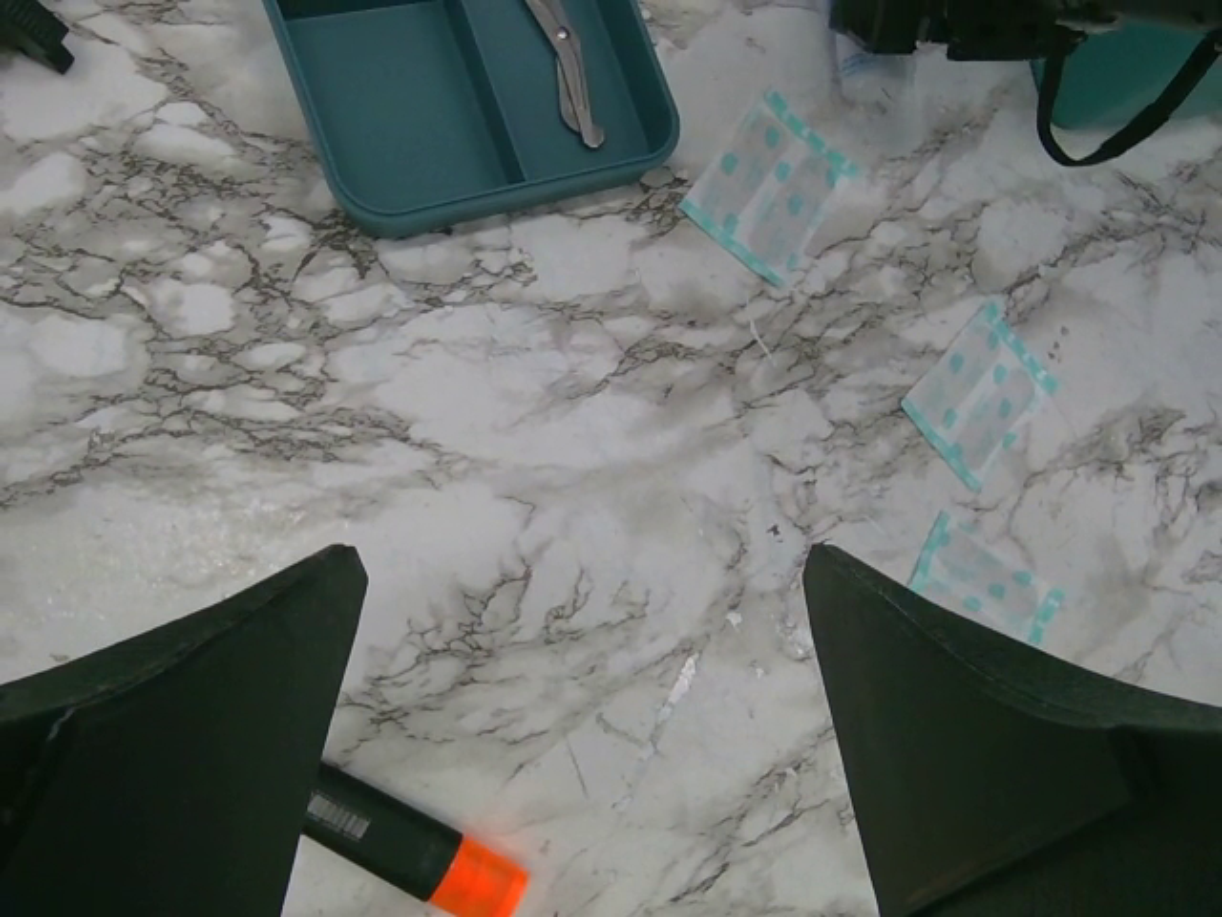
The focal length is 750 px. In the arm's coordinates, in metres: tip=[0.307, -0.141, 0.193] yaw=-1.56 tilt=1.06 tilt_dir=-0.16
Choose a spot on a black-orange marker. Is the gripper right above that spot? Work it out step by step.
Black-orange marker: pixel (413, 851)
Spot straight below the gripper: (475, 577)
Error right in the image ≈ -0.023 m
Error up in the image ≈ -0.104 m
Image right, in the arm's axes = (cos(yaw), sin(yaw)) = (cos(-1.56), sin(-1.56)) = (0.011, -1.000)
Image up, in the arm's axes = (-sin(yaw), cos(yaw)) = (1.000, 0.011)
Move = error right · image right + error up · image up = -0.023 · (0.011, -1.000) + (-0.104) · (1.000, 0.011) = (-0.104, 0.022) m
New position = tip + move = (0.307, -0.141) + (-0.104, 0.022) = (0.203, -0.119) m
Distance to move = √((-0.104)² + 0.022²) = 0.106 m
Lined up (within 0.02 m)? 0.106 ≥ 0.02, so no
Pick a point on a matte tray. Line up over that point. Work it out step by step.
Matte tray: pixel (430, 96)
Spot straight below the gripper: (475, 577)
Error right in the image ≈ -0.029 m
Error up in the image ≈ 0.212 m
Image right, in the arm's axes = (cos(yaw), sin(yaw)) = (cos(-1.56), sin(-1.56)) = (0.011, -1.000)
Image up, in the arm's axes = (-sin(yaw), cos(yaw)) = (1.000, 0.011)
Move = error right · image right + error up · image up = -0.029 · (0.011, -1.000) + 0.212 · (1.000, 0.011) = (0.212, 0.031) m
New position = tip + move = (0.307, -0.141) + (0.212, 0.031) = (0.519, -0.110) m
Distance to move = √(0.212² + 0.031²) = 0.214 m
Lined up already (within 0.02 m)? 0.214 ≥ 0.02, so no
